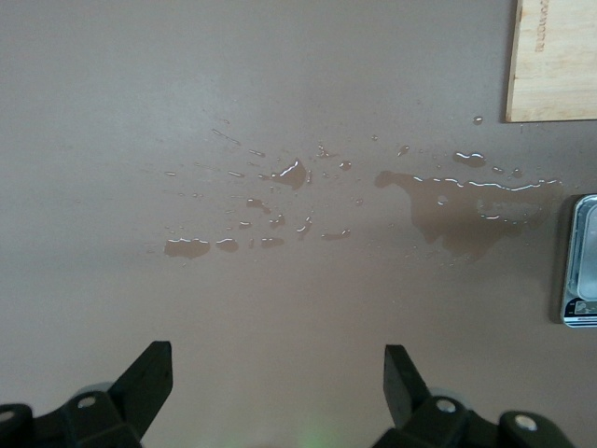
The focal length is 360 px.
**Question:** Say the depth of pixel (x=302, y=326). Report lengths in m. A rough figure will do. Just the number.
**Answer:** 0.59

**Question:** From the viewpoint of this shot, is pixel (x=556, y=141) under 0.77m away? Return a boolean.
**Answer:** true

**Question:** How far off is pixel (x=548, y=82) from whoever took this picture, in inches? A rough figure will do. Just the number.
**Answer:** 18

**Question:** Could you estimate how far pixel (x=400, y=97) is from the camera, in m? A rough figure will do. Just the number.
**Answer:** 0.49

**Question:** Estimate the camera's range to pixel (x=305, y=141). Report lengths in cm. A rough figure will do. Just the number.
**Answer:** 51

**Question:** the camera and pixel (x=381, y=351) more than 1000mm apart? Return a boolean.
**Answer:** false

